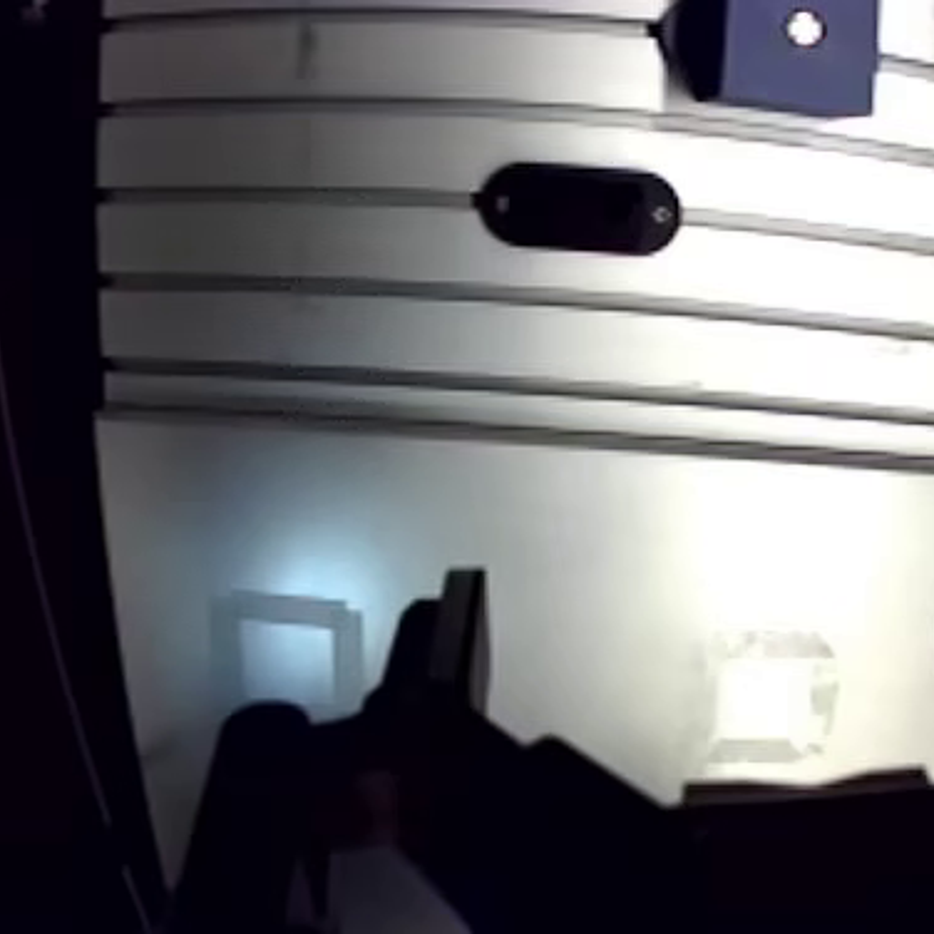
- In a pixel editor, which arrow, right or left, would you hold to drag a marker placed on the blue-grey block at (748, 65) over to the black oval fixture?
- left
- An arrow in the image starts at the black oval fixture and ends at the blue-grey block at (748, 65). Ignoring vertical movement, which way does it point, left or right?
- right
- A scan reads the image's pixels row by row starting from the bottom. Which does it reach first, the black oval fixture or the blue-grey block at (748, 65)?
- the black oval fixture
